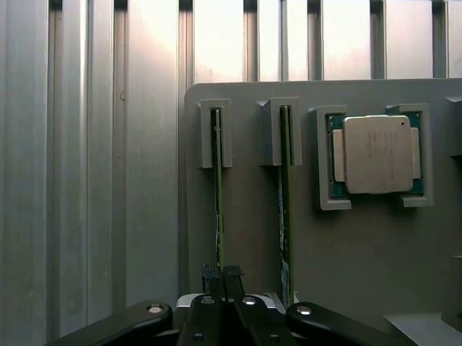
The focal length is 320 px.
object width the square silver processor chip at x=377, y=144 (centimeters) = 3.8
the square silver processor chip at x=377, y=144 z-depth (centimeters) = 17.1
